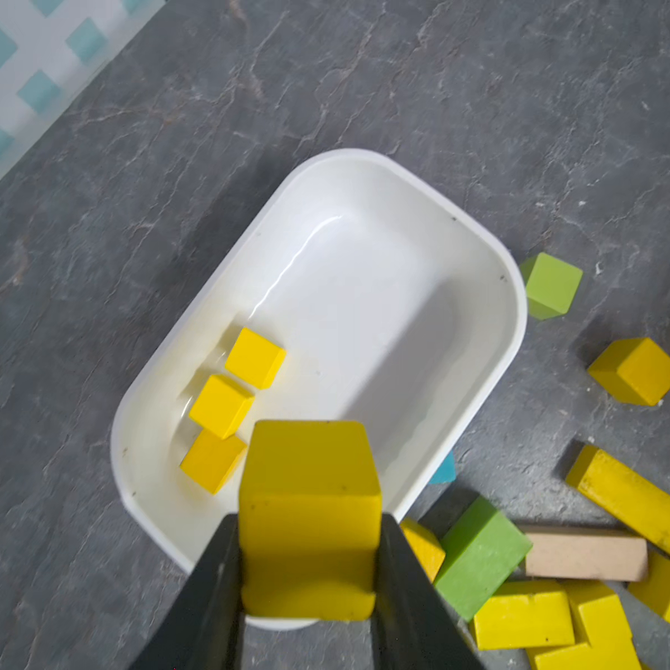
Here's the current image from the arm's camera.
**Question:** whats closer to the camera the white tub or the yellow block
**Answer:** the yellow block

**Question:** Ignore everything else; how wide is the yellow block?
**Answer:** 2.9 cm

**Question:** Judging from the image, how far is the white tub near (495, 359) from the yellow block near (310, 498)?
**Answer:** 16.8 cm

